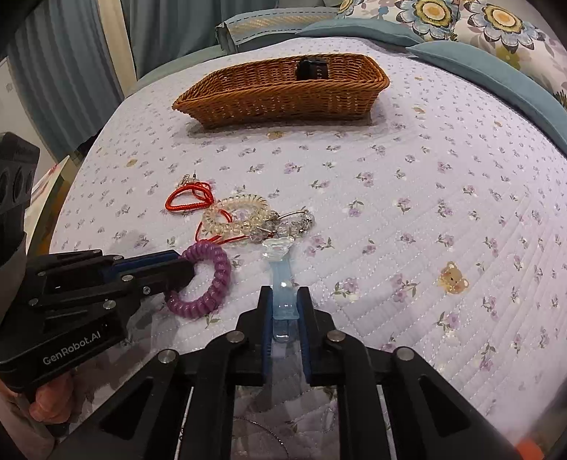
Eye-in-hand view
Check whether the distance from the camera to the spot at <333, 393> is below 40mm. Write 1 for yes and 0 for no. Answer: 0
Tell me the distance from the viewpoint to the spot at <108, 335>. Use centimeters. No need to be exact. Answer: 7cm
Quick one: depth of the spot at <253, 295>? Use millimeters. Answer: 130mm
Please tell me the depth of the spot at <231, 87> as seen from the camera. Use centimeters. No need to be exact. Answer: 37cm
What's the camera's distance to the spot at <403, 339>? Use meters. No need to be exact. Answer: 0.10m
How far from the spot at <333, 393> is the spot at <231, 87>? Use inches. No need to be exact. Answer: 18in
